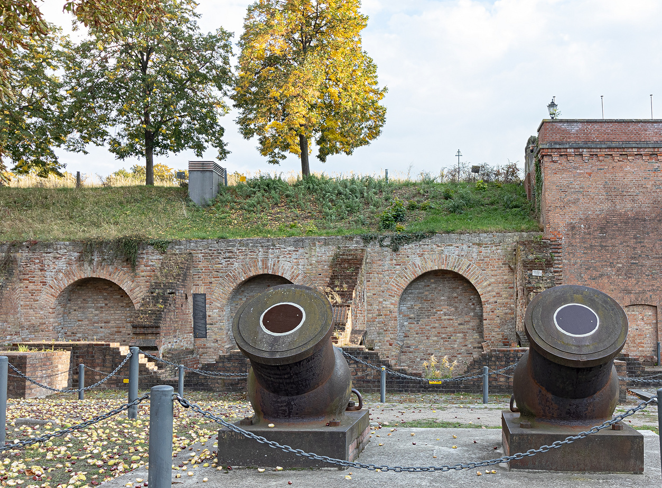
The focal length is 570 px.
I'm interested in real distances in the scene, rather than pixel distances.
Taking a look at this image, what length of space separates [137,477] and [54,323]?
13.9 meters

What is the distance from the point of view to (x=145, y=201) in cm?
2119

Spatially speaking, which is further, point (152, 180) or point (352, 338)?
point (152, 180)

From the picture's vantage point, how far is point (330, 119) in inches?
881

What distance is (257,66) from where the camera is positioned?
870 inches

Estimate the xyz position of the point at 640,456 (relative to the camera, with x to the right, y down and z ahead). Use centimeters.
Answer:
(277, 190, 511)

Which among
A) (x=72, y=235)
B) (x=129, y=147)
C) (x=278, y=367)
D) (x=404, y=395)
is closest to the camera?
(x=278, y=367)

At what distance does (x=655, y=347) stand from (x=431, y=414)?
31.9 feet

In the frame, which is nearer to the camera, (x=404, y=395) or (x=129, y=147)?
(x=404, y=395)

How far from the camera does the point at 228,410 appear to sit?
9803mm

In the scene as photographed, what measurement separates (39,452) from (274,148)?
17.3 metres

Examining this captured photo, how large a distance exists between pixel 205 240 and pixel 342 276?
4552 millimetres

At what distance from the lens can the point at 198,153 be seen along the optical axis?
23.9 m

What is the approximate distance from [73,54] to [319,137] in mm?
10501

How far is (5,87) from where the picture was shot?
828cm

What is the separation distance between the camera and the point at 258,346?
5419 mm

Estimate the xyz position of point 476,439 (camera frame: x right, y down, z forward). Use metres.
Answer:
(1.74, 2.34, 6.83)

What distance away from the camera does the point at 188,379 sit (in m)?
12.5

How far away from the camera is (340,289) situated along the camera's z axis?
15.0 meters

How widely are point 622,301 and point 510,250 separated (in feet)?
10.7

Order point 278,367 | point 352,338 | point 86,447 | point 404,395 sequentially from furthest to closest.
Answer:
point 352,338 > point 404,395 > point 86,447 > point 278,367

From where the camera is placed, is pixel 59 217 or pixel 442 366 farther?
pixel 59 217

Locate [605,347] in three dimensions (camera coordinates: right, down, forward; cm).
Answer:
(245, 93, 511)
